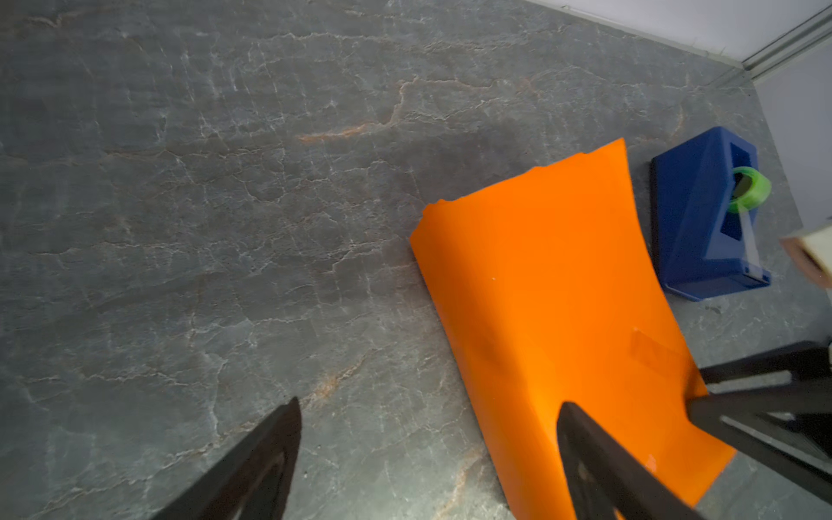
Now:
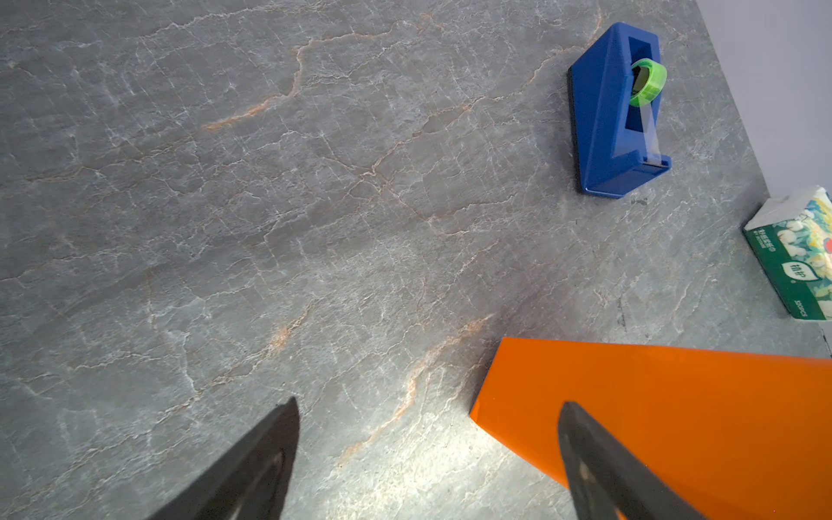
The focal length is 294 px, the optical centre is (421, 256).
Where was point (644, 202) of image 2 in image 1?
[717, 310]
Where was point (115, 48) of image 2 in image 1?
[230, 43]
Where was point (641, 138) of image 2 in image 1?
[739, 246]
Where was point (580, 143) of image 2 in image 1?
[662, 235]
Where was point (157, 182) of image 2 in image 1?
[236, 182]
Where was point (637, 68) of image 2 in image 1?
[739, 174]
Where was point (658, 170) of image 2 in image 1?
[755, 284]
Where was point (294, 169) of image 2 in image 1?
[377, 200]
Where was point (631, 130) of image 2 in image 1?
[725, 235]
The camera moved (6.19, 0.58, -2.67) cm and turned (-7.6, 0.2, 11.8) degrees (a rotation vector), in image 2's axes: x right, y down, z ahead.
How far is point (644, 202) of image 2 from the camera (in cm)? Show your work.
Same point in image 1: (717, 310)
Lens distortion: small
With the camera's turn undone = (717, 310) rotated by (7.6, -0.2, -11.8) degrees = (715, 210)
Parallax in x = 715 - 644 = 71 px
Pixels from centre = 715 - 421 = 294 px
Depth = (focal length * move right - pixels from centre * move ahead) / parallax = (294 * 6.19 - 294 * (-2.67)) / 71 = (1819.86 - (-784.98)) / 71 = 2604.84 / 71 = 36.7 cm
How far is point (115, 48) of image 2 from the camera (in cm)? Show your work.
Same point in image 1: (230, 43)
Lens distortion: small, but non-square pixels can throw off triangulation
Depth ≈ 22.6 cm
